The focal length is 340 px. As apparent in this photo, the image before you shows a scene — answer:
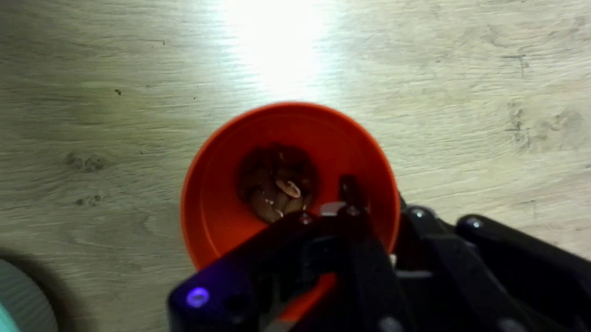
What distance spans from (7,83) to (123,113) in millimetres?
76

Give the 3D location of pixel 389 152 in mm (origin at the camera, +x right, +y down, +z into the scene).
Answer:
(71, -11, 262)

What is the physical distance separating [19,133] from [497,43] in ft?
1.17

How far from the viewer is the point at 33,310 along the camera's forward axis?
18.9cm

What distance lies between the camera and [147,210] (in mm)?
241

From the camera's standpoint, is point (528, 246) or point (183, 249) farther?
point (183, 249)

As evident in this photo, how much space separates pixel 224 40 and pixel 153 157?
9.8 cm

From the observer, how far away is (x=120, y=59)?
0.23 metres

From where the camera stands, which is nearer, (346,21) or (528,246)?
(528,246)

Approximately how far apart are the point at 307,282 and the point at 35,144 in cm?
21.9

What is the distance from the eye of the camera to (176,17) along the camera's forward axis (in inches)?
9.40

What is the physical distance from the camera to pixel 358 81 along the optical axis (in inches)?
10.09

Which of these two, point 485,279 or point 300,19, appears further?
point 300,19

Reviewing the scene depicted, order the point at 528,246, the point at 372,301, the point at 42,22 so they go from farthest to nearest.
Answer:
the point at 42,22 → the point at 528,246 → the point at 372,301

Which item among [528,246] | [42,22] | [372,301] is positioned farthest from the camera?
[42,22]

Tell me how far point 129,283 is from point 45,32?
0.596 feet

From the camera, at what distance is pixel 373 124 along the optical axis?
259 millimetres

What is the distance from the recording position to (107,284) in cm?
23.9

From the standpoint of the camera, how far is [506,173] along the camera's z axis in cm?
27.4

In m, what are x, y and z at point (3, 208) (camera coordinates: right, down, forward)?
(-0.199, 0.028, 0.230)

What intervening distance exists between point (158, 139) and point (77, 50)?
0.261 feet

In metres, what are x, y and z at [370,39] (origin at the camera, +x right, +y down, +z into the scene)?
(0.055, -0.097, 0.256)

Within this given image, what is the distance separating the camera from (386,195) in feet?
0.48
